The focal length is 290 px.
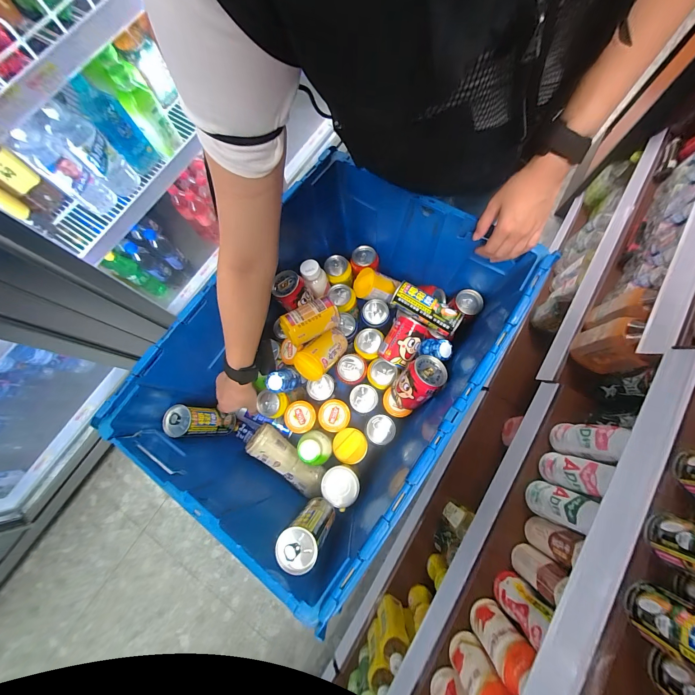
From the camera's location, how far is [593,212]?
105.5 cm

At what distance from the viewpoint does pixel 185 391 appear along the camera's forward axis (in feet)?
1.755

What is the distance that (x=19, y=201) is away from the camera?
2.268 feet

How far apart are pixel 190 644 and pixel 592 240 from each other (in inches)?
69.74

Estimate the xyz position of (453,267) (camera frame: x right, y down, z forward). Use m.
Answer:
(0.208, -0.157, 0.579)

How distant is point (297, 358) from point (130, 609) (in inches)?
44.93

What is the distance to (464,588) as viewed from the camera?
22.53 inches

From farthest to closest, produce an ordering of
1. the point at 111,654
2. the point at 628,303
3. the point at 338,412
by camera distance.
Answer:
1. the point at 111,654
2. the point at 628,303
3. the point at 338,412

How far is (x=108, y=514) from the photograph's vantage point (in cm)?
106.2

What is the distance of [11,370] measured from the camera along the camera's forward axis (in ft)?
3.231

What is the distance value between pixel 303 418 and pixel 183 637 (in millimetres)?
992

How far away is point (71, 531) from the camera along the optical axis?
1056mm

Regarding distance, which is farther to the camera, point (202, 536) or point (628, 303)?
point (202, 536)

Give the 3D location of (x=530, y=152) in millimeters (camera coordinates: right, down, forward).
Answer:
(252, -268, 406)

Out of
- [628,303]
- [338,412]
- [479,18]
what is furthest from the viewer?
[628,303]

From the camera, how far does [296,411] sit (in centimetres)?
55.6

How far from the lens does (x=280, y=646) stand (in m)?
0.941

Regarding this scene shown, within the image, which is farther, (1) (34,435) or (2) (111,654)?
(1) (34,435)

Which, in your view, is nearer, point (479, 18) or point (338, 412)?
point (479, 18)

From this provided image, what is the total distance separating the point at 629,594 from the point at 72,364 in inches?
57.07

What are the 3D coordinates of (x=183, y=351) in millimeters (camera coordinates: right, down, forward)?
(-270, 7, 486)

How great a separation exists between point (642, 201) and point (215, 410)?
1.193m

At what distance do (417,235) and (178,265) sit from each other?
87.3 cm
